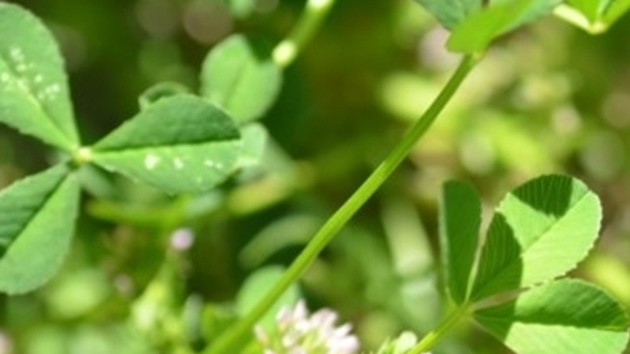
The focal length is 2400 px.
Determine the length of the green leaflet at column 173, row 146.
around 0.5 inches
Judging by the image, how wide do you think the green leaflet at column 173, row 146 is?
around 0.3 inches
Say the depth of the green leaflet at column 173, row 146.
around 7.4 inches
